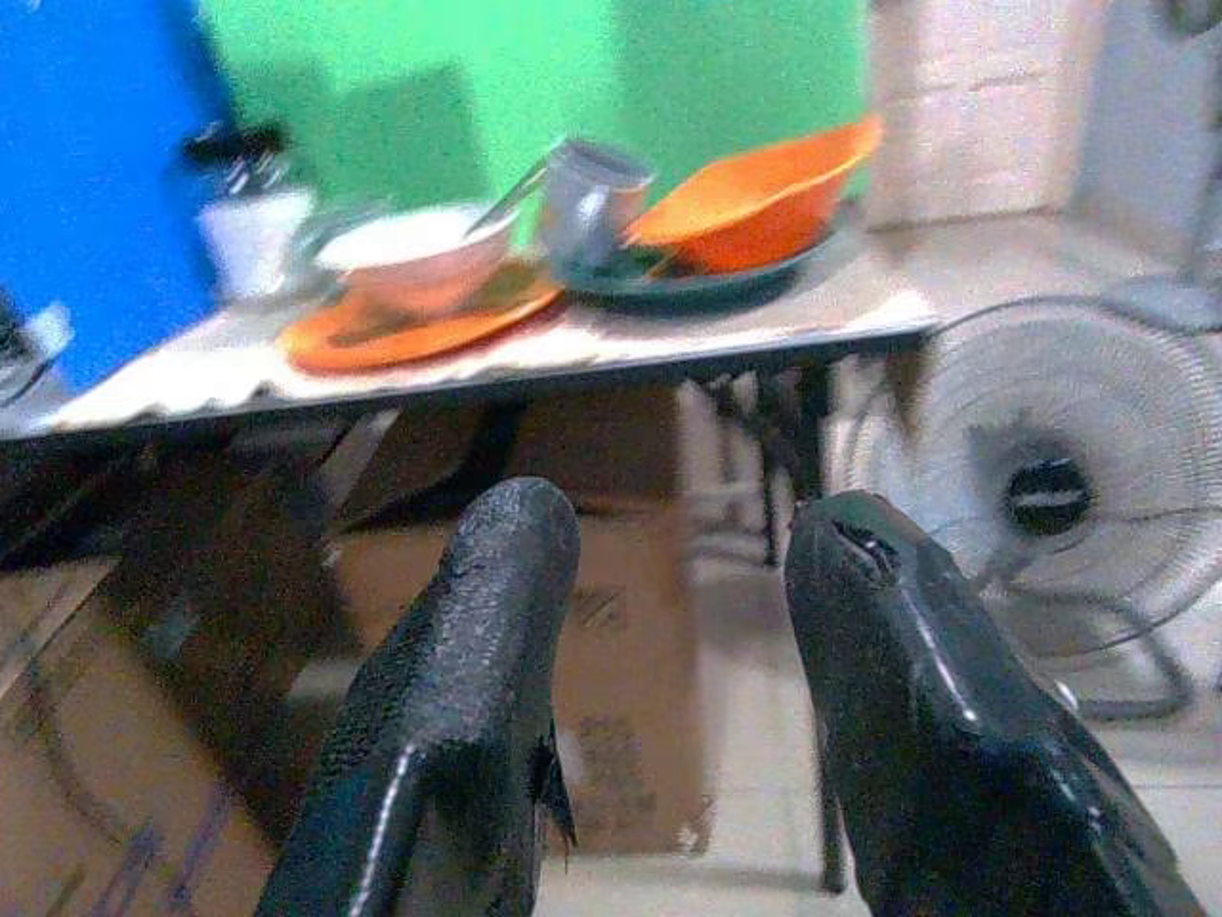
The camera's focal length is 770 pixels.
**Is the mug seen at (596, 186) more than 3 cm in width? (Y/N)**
Y

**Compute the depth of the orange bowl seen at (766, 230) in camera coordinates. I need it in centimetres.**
The camera is 53.5 cm from the orange bowl seen at (766, 230).

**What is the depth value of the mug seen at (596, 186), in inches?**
The depth is 22.6 in.

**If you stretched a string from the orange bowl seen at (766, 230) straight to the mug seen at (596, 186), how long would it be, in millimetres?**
approx 133 mm

